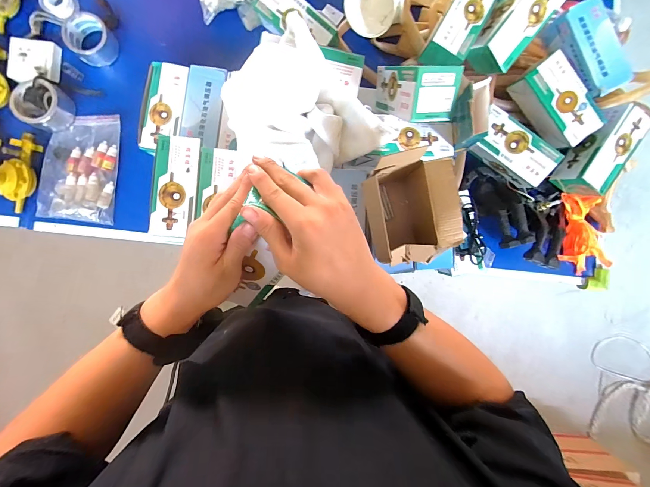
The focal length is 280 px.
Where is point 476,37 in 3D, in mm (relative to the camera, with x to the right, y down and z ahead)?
(302, -410, 565)

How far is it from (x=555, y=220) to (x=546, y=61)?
0.335 m

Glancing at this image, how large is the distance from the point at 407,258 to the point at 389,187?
0.145m

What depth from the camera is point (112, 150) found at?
2.065ft

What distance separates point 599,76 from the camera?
0.560 metres

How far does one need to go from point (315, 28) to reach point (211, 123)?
0.298m

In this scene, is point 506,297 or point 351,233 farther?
point 506,297

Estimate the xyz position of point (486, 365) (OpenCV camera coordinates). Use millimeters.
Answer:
(183, 138, 322)

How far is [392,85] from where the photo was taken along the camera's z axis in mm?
498

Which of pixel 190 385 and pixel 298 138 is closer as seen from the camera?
pixel 190 385

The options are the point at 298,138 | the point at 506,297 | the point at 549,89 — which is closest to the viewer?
the point at 298,138

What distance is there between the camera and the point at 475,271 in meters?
1.489

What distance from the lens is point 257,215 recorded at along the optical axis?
0.248 meters

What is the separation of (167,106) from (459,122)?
568mm

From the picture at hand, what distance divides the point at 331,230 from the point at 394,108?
1.204ft

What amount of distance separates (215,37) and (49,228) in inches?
23.04

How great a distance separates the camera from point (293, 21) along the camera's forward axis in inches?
18.16

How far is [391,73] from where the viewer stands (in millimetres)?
499

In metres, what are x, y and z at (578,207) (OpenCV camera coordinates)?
(0.593, -0.085, 0.666)

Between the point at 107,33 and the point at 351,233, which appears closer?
the point at 351,233

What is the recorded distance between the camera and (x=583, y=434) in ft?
5.711

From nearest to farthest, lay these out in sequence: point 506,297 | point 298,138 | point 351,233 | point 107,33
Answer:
point 351,233 → point 298,138 → point 107,33 → point 506,297

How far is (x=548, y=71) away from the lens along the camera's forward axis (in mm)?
573
